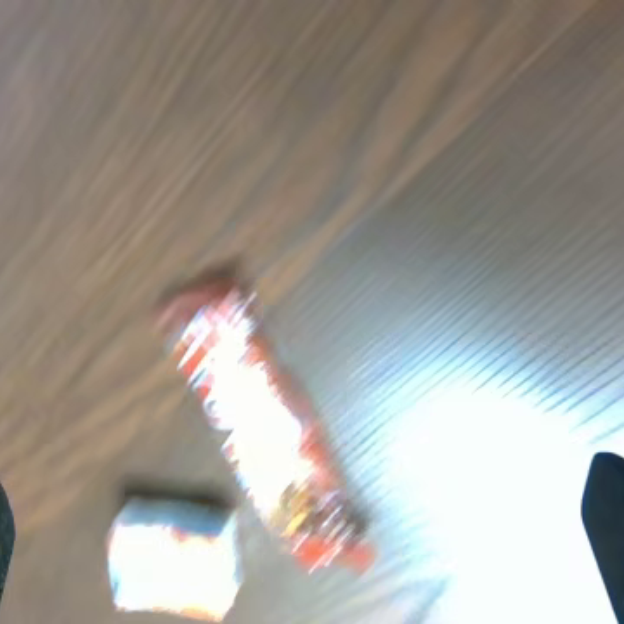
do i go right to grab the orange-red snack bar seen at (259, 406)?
No
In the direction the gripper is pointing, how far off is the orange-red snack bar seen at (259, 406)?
19.8 cm from the fingertips.
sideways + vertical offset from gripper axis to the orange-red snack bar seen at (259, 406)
Move 1.7 cm left and 11.3 cm down.
